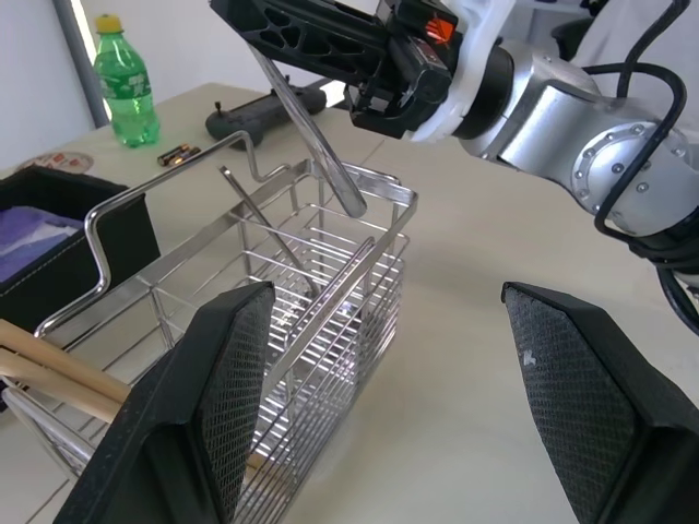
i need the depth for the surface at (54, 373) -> around 16.7cm
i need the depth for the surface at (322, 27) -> around 15.9cm
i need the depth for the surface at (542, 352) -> around 8.5cm
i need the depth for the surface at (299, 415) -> around 24.2cm
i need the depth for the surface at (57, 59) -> around 79.2cm
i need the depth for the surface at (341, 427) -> around 29.2cm
